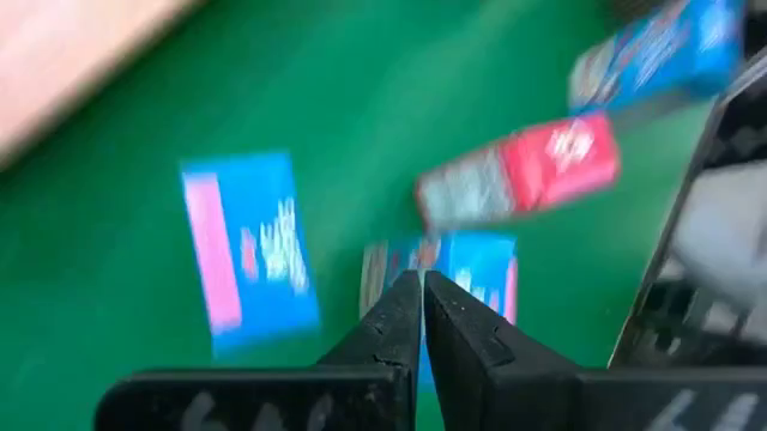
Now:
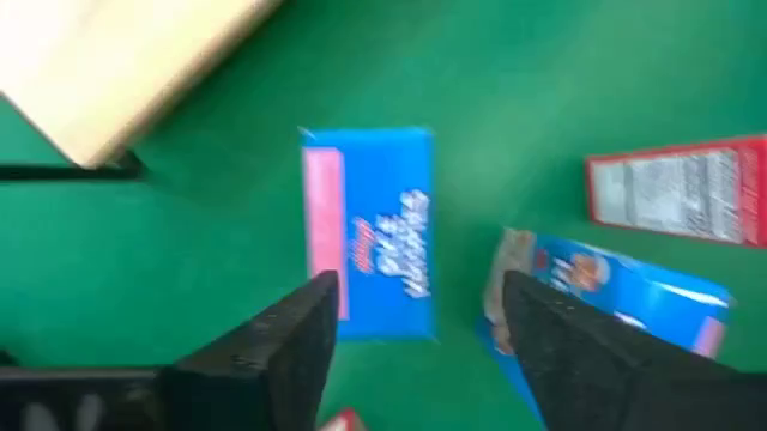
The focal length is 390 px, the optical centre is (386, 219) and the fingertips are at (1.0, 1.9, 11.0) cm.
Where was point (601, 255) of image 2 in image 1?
[437, 238]
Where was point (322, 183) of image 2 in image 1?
[205, 206]
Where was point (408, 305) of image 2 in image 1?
[293, 297]
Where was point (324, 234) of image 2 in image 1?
[211, 247]
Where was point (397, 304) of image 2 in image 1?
[284, 298]
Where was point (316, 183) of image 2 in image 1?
[199, 206]
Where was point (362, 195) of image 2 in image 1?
[241, 210]
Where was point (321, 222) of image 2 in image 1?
[207, 237]
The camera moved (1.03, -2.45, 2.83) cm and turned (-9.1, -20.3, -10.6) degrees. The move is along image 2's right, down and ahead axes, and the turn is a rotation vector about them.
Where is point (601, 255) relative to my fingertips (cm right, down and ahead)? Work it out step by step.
Same point in image 1: (437, 238)
Lens distortion: small
With the camera's turn undone = (437, 238) rotated by (9.1, 20.3, 10.6) degrees = (592, 198)
Shift in y = 198 - 255 = -57 px
Pixels from centre = 198 - 219 = -21 px
Depth = (focal length × move down - pixels from centre × move ahead) / shift = (390 × (-2.45) - (-21) × 2.83) / (-57) = (-955.5 - (-59.43)) / (-57) = -896.07 / (-57) = 15.7 cm
Right of the camera = (x - centre x) × depth / focal length = (601 - 386) × 15.7 / 390 = 8.7 cm
Down from the camera = (y - centre y) × depth / focal length = (255 - 219) × 15.7 / 390 = 1.4 cm
From the fingertips = (right, down, depth) - fingertips = (8.7, 1.4, 15.7) - (1.0, 1.9, 11.0) = (7.7, -0.5, 4.7) cm
Is that point where the fingertips would close? no
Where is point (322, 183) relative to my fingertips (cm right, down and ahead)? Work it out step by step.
Same point in image 1: (205, 206)
Lens distortion: small
With the camera's turn undone = (205, 206) rotated by (9.1, 20.3, 10.6) degrees = (363, 128)
Shift in y = 128 - 183 = -55 px
Pixels from centre = 128 - 219 = -91 px
Depth = (focal length × move down - pixels from centre × move ahead) / shift = (390 × (-2.45) - (-91) × 2.83) / (-55) = (-955.5 - (-257.53)) / (-55) = -697.97 / (-55) = 12.7 cm
Right of the camera = (x - centre x) × depth / focal length = (322 - 386) × 12.7 / 390 = -2.1 cm
Down from the camera = (y - centre y) × depth / focal length = (183 - 219) × 12.7 / 390 = -1.2 cm
From the fingertips = (right, down, depth) - fingertips = (-2.1, -1.2, 12.7) - (1.0, 1.9, 11.0) = (-3.1, -3.1, 1.7) cm
Is that point where the fingertips would close? no
